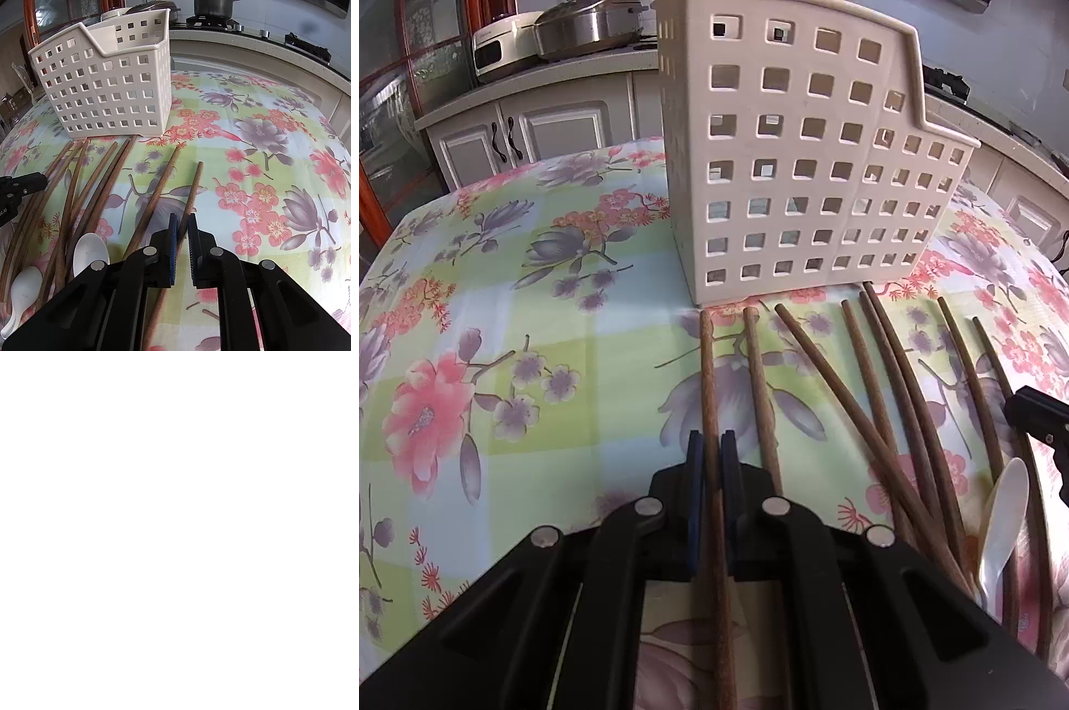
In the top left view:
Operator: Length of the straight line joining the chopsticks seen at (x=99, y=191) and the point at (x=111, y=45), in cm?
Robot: 17.4 cm
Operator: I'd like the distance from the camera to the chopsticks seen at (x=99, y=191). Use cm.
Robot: 14.9 cm
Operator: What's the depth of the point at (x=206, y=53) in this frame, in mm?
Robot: 479 mm
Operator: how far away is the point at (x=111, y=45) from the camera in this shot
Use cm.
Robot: 14.5 cm
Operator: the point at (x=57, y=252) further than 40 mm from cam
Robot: yes
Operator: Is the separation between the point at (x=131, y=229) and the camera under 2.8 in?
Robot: no
